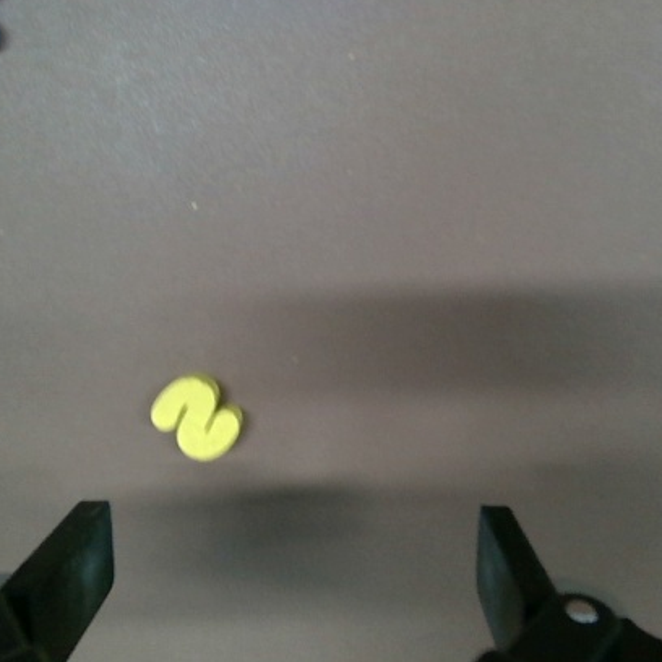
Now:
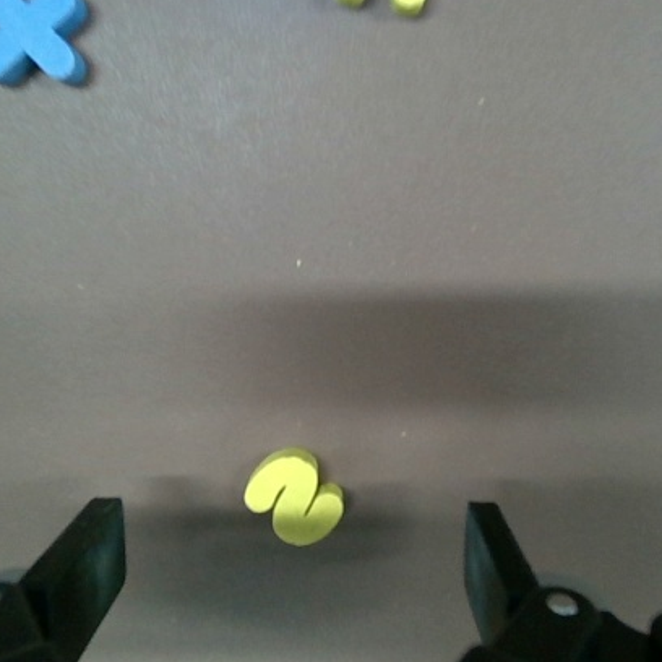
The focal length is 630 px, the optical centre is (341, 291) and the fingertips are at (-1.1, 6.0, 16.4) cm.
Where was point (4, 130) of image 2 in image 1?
out of view
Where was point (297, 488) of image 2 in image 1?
[198, 407]
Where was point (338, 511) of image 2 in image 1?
[235, 429]
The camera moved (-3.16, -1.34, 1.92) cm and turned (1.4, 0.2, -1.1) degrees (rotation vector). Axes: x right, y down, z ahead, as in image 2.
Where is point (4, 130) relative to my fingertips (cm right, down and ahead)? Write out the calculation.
Same point in image 1: out of view, so can't triangulate
Estimated depth ≈ 15.9 cm
Right of the camera = (x - centre x) · depth / focal length = (4 - 341) · 15.9 / 630 = -8.5 cm
Down from the camera = (y - centre y) · depth / focal length = (130 - 291) · 15.9 / 630 = -4.1 cm
From the fingertips = (right, down, depth) - fingertips = (-8.5, -4.1, 15.9) - (-1.1, 6.0, 16.4) = (-7.4, -10.1, -0.5) cm
Between the fingers? no
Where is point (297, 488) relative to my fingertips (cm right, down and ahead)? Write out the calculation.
Same point in image 1: (198, 407)
Lens distortion: small
With the camera's turn undone = (198, 407) rotated by (-1.4, -0.2, 1.1) degrees = (193, 420)
Disparity in x = 193 - 297 = -104 px
Pixels from centre = 193 - 341 = -148 px
Depth = (focal length · move right - pixels from centre · move ahead) / disparity = (630 · (-3.16) - (-148) · 1.92) / (-104) = (-1990.8 - (-284.16)) / (-104) = -1706.64 / (-104) = 16.4 cm
Right of the camera = (x - centre x) · depth / focal length = (297 - 341) · 16.4 / 630 = -1.1 cm
Down from the camera = (y - centre y) · depth / focal length = (488 - 291) · 16.4 / 630 = 5.1 cm
From the fingertips = (right, down, depth) - fingertips = (-1.1, 5.1, 16.4) - (-1.1, 6.0, 16.4) = (0.0, -0.9, 0.0) cm
Between the fingers? yes
